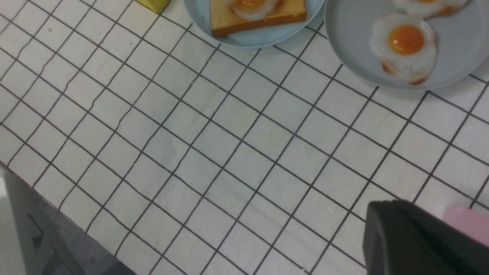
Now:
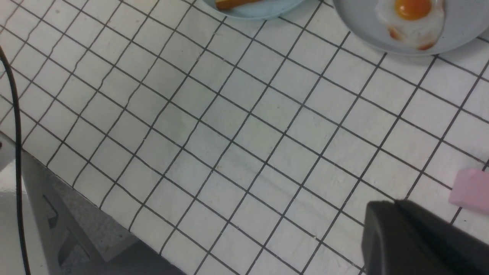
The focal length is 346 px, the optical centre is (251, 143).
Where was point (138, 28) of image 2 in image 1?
[131, 50]
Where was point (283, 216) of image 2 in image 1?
[272, 246]
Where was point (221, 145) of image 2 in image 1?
[212, 172]
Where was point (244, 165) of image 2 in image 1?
[235, 193]
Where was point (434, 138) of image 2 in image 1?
[423, 173]
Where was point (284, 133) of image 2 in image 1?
[275, 162]
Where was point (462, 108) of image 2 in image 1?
[452, 144]
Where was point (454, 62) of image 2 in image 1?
[445, 97]
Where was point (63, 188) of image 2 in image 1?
[50, 210]
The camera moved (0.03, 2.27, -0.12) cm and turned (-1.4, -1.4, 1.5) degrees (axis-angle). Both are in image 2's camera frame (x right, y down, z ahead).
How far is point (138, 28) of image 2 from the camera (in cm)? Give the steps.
Match in image 1: (131, 50)
Lens distortion: small
Corrected for the turn = (131, 50) rotated by (1.4, 1.4, -1.5) degrees = (137, 45)
Shift in y = 45 − 28 = 17 px
Pixels from centre = 45 − 143 = -98 px
Depth = (focal length × move down − pixels from centre × move ahead) ÷ shift = (346 × 2.27 − (-98) × (-0.12)) ÷ 17 = (785.42 − 11.76) ÷ 17 = 773.66 ÷ 17 = 45.5 cm
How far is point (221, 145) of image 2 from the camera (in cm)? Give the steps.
Match in image 1: (212, 172)
Lens distortion: small
Corrected for the turn = (212, 172) rotated by (1.4, 1.4, -1.5) degrees = (221, 164)
Shift in y = 164 − 145 = 19 px
Pixels from centre = 164 − 143 = 21 px
Depth = (focal length × move down − pixels from centre × move ahead) ÷ shift = (346 × 2.27 − 21 × (-0.12)) ÷ 19 = (785.42 − (-2.52)) ÷ 19 = 787.94 ÷ 19 = 41.5 cm
